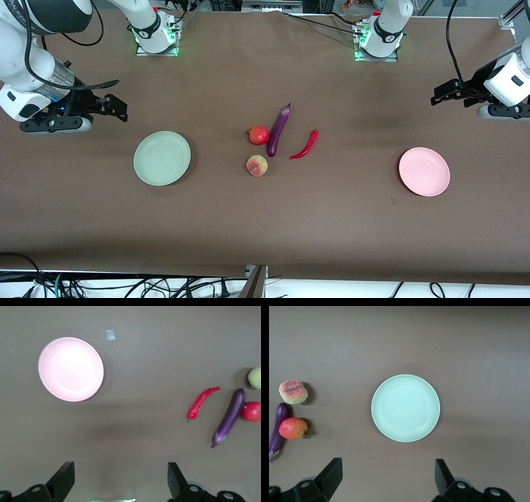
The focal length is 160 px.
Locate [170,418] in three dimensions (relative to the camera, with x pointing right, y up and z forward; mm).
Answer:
(145, -46, 595)

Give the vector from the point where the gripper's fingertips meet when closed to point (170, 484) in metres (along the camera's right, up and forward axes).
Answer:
(0.044, -0.007, -0.028)

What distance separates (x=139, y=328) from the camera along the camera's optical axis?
0.511 meters

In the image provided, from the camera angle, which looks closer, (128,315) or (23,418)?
(128,315)

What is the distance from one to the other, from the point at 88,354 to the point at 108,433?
0.285 meters

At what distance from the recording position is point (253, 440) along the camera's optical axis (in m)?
0.655

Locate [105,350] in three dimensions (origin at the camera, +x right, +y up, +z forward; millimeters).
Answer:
(-86, 181, 516)

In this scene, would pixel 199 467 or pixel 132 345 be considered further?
pixel 199 467

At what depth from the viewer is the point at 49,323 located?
0.482 meters

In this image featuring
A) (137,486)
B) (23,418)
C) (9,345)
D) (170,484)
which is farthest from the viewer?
(137,486)

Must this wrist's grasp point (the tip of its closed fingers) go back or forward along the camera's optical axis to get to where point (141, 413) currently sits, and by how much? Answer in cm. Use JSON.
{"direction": "forward", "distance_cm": 41.5}

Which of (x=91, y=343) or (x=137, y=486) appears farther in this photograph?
(x=137, y=486)

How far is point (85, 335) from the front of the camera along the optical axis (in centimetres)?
50.0

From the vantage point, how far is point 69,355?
1.644 feet

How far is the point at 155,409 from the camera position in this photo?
581 millimetres

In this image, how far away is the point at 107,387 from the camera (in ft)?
1.788

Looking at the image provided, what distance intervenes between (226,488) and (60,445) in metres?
0.730

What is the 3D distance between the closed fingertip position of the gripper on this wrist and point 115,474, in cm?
51.1

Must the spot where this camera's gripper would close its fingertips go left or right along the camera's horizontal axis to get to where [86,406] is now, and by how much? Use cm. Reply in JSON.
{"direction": "left", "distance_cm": 14.7}

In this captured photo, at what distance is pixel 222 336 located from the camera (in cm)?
54.4

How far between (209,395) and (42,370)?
58.6cm

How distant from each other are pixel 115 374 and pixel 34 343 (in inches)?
10.52

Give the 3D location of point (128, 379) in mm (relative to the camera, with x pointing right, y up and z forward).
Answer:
(-12, 91, 546)

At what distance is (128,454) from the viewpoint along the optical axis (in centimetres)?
61.3

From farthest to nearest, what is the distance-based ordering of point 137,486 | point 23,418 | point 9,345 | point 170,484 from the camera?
point 137,486
point 23,418
point 9,345
point 170,484

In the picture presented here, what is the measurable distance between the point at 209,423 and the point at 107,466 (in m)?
0.434

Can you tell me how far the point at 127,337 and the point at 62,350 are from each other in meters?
0.210
